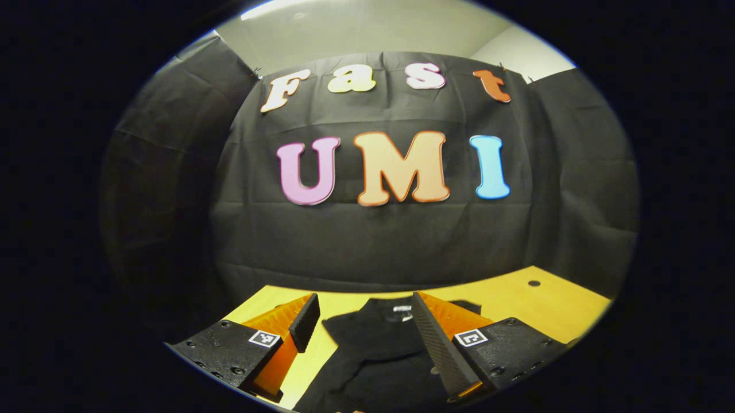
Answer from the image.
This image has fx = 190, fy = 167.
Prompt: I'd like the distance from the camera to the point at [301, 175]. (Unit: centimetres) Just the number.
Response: 69.3

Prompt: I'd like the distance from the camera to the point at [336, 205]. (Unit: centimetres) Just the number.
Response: 65.7

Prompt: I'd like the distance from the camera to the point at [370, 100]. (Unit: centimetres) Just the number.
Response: 65.6

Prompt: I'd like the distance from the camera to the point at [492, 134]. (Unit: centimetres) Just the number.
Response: 55.1

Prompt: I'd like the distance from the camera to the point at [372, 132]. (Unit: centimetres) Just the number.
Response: 64.4

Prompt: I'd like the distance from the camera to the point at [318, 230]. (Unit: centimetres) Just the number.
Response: 66.3

